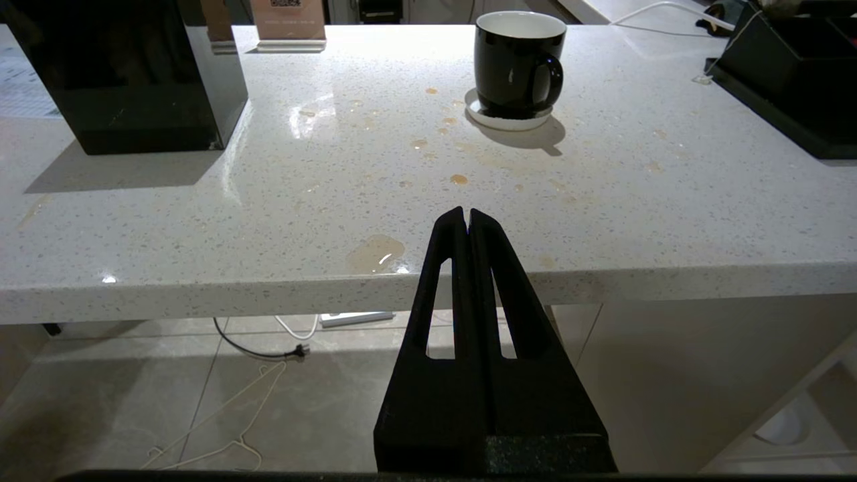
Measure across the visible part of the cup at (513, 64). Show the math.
Real size ~ 9.0 cm
Opposite edges: (475, 62), (561, 68)
Apparent size = sqrt((561 - 475)**2 + (68 - 62)**2) = 86 px
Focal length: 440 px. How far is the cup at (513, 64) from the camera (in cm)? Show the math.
Distance = focal length * real size / apparent size = 440 * 9.0 / 86 = 46.0 cm
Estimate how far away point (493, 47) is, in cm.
43.5
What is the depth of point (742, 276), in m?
0.339
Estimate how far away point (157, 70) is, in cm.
37.6
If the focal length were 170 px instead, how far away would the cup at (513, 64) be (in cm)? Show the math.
Distance = focal length * real size / apparent size = 170 * 9.0 / 86 = 17.8 cm
